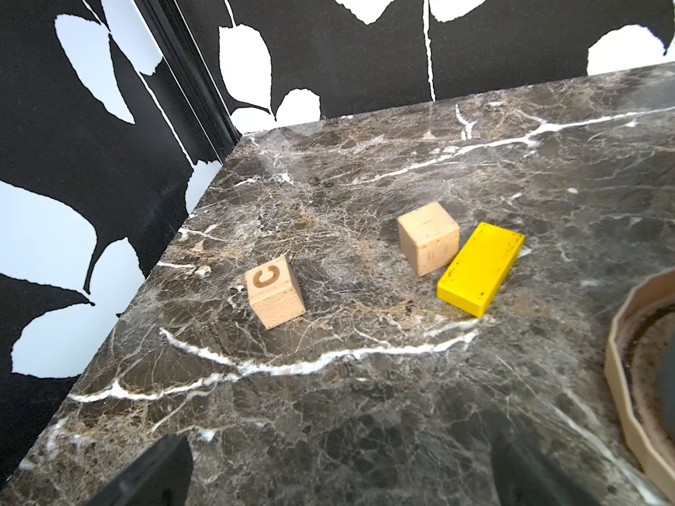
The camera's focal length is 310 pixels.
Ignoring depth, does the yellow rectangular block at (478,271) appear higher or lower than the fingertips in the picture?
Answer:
The yellow rectangular block at (478,271) is higher in the picture.
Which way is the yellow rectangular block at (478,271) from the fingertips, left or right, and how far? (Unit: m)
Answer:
From here, 0.083 m right.
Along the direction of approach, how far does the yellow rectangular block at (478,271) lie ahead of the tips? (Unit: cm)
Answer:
10.3 cm more.
